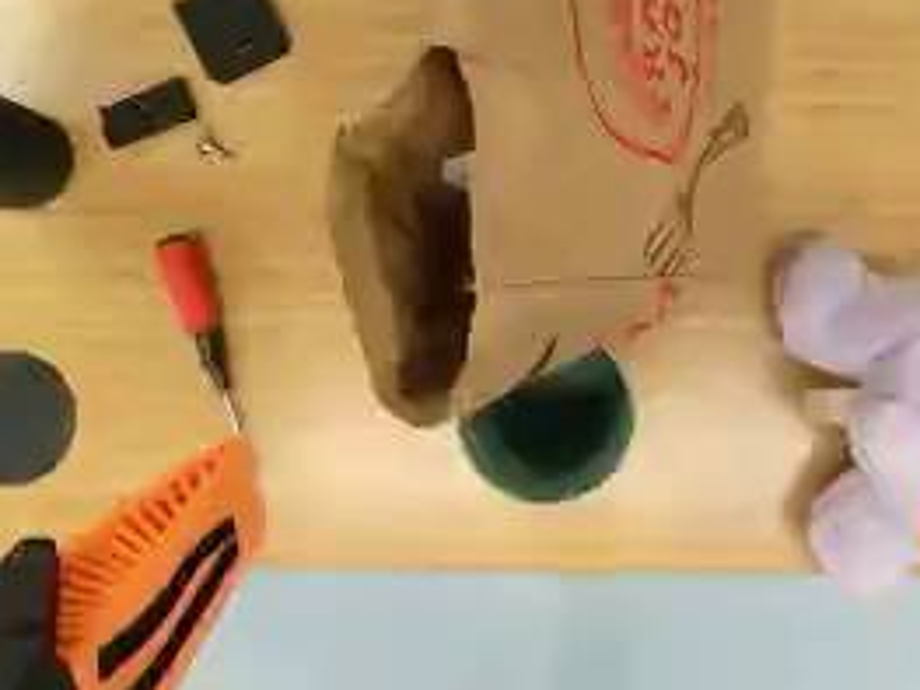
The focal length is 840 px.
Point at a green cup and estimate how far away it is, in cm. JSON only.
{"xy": [547, 443], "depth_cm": 43.3}
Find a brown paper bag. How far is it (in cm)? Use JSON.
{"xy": [547, 180], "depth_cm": 31.0}
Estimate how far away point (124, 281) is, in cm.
58.0
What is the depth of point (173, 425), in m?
0.58
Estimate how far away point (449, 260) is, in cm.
34.0
